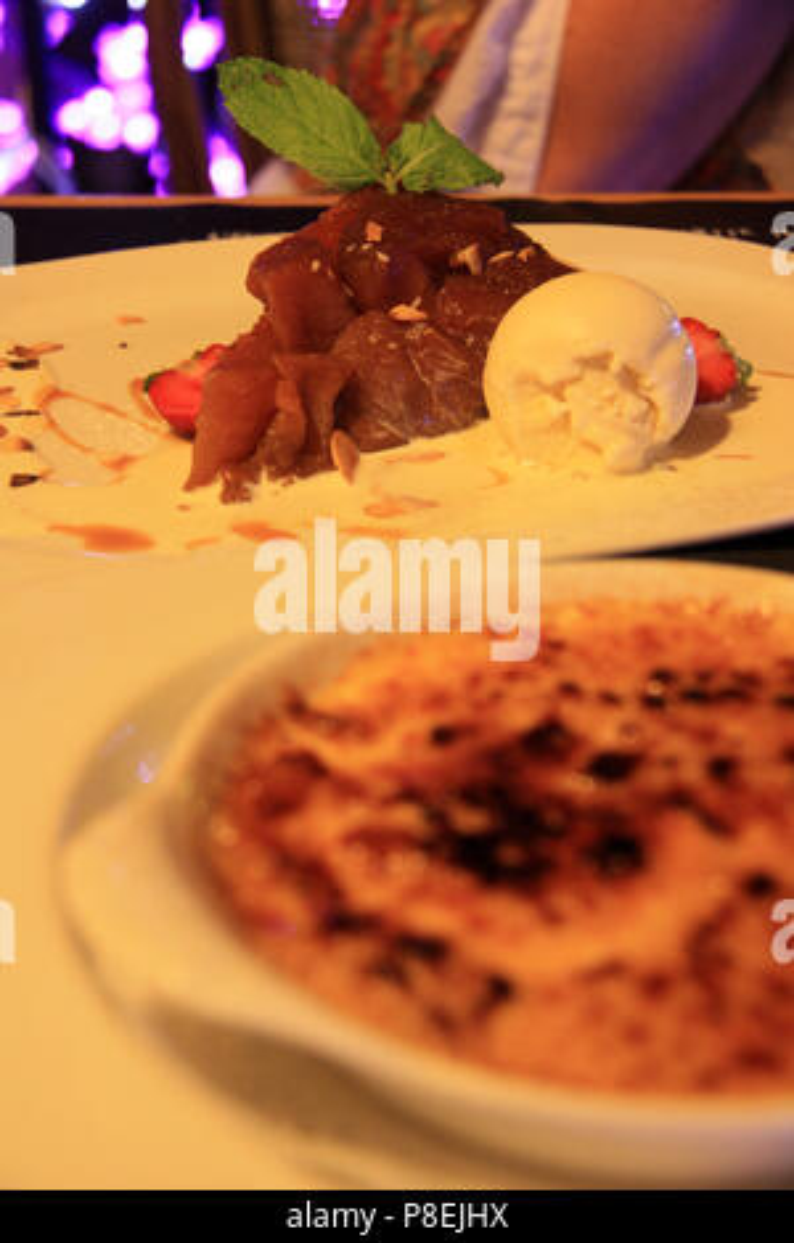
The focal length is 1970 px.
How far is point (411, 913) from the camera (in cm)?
28.3
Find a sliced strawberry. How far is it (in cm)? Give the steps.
Pixel: (181, 390)
Edge pixels: (165, 419), (215, 345)
Apparent size = √((215 − 165)² + (419 − 345)²) = 89 px
Actual size ≈ 2.1 cm
Distance = focal length × actual size / apparent size = 1970 × 2.1 / 89 = 46.5 cm
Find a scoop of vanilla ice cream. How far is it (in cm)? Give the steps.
Pixel: (591, 371)
Edge pixels: (485, 371), (694, 368)
Apparent size = √((694 − 485)² + (371 − 368)²) = 209 px
Actual size ≈ 4.7 cm
Distance = focal length × actual size / apparent size = 1970 × 4.7 / 209 = 44.3 cm
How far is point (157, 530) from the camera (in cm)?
41.9
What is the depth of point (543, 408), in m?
0.44
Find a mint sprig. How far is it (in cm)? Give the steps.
Pixel: (342, 133)
Edge pixels: (220, 85), (498, 183)
Apparent size = √((498 − 220)² + (183 − 85)²) = 295 px
Actual size ≈ 7.3 cm
Distance = focal length × actual size / apparent size = 1970 × 7.3 / 295 = 48.7 cm
